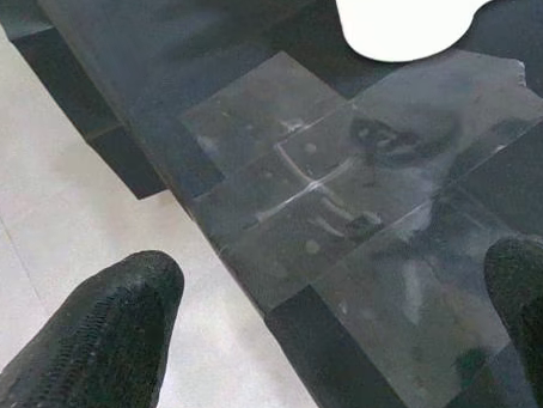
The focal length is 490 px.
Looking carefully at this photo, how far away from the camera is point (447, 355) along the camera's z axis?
13.9 cm

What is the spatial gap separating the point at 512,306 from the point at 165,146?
18.6cm

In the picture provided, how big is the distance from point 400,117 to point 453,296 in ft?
0.274

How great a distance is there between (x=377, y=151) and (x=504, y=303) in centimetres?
11.1

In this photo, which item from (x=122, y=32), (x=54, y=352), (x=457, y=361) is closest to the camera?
(x=54, y=352)

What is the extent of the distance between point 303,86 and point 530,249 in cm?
16.4

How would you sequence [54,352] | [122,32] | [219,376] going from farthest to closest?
[219,376] > [122,32] > [54,352]

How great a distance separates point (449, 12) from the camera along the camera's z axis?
0.189m

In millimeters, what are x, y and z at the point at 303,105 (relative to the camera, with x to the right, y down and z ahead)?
(15, -45, 226)

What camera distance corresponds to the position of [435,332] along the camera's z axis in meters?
0.144

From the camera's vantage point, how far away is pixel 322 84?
0.230 metres

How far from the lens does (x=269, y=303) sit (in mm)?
170

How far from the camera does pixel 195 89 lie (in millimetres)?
258

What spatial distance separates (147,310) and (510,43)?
7.67 inches

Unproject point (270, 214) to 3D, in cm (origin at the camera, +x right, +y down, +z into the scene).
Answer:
(0.0, 0.5, 19.4)

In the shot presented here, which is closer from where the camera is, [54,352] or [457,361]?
[54,352]

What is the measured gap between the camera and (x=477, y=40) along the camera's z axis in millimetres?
214

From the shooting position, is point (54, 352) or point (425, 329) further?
point (425, 329)

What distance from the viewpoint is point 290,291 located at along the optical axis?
0.169 m

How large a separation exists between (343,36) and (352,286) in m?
0.141

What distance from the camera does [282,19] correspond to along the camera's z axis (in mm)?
273

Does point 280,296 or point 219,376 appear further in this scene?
point 219,376

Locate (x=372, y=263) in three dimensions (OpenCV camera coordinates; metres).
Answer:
(0.035, 0.021, 0.165)
